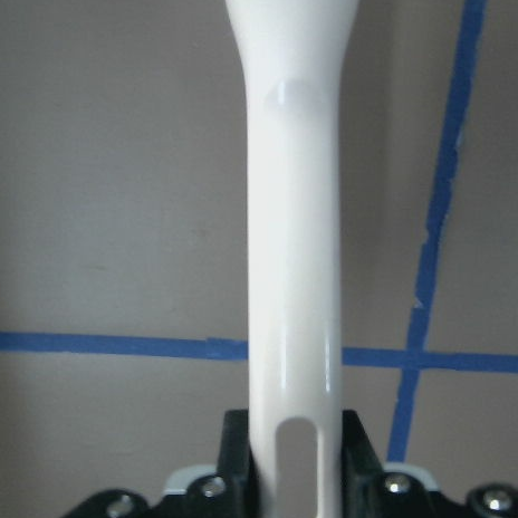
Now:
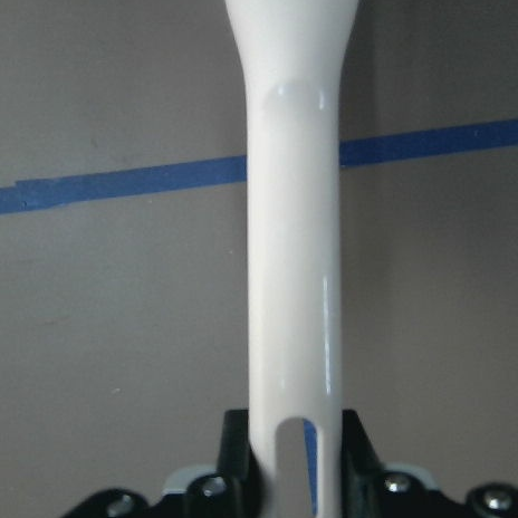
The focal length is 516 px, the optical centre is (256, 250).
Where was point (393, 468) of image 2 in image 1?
on the gripper
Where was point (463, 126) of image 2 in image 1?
out of view
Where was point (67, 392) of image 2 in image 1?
hidden
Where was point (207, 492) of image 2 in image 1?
on the gripper
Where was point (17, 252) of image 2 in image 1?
[193, 390]
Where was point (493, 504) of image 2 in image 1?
on the gripper
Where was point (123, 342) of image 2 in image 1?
hidden
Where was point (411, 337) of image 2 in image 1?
hidden
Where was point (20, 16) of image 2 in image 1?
hidden
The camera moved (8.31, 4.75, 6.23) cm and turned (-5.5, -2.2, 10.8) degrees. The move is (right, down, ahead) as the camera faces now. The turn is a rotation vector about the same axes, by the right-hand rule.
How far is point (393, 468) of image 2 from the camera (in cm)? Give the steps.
Match in image 1: it moves with the camera, so can't triangulate
Depth by eye ≈ 12.2 cm
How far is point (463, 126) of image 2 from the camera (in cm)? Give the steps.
Match in image 1: out of view, so can't triangulate
Depth by eye ≈ 19.4 cm
